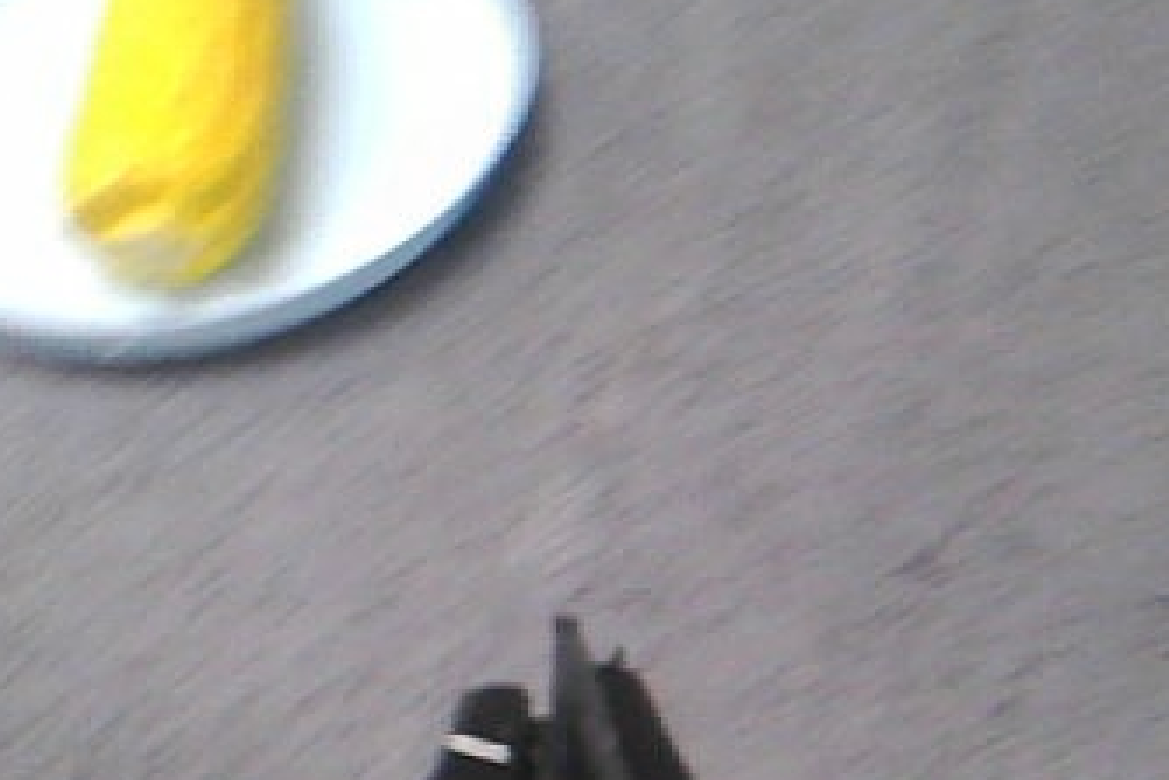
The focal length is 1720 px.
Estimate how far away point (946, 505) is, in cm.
38.1
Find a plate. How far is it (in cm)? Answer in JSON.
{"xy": [400, 68], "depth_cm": 48.3}
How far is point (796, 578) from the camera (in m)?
0.367
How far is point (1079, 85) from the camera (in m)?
0.486
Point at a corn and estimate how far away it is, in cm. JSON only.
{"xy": [183, 22], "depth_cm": 42.4}
